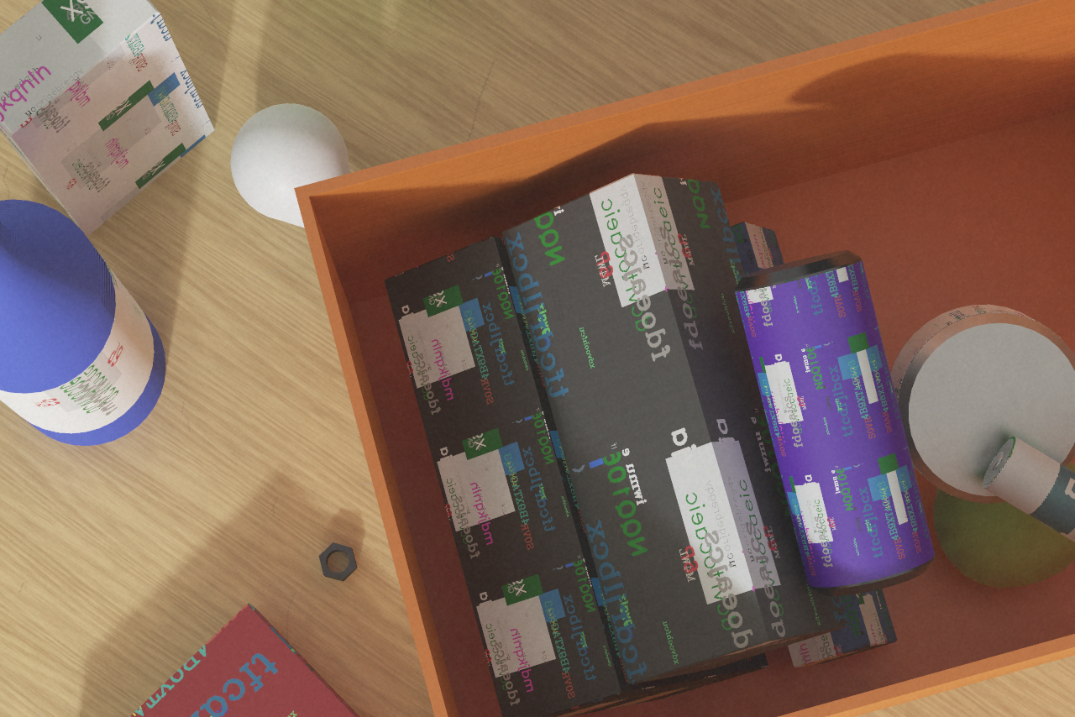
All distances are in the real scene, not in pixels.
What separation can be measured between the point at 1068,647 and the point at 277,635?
1.244 feet

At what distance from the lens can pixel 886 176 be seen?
127.8cm

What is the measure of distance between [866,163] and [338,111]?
0.853 ft

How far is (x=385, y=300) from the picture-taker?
1.267m

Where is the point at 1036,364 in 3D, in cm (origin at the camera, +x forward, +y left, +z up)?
(113.8, -21.8, -0.3)

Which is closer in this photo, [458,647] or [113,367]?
[113,367]

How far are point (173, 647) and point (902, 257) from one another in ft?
1.306

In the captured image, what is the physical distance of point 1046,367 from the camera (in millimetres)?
1139

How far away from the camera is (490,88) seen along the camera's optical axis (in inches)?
50.77

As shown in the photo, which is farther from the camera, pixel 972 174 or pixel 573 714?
pixel 972 174

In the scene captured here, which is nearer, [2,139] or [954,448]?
[954,448]

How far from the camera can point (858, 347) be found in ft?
3.419

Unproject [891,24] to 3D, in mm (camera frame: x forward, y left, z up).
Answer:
(1295, -176, 166)

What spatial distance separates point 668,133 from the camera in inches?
43.79

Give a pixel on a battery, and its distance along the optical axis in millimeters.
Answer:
(1034, 485), 1119 millimeters

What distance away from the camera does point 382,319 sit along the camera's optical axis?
126.5cm

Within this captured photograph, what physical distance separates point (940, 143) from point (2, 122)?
45.9cm

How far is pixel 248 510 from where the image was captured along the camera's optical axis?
1.252m

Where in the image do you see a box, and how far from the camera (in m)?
(665, 425), 1.066 m
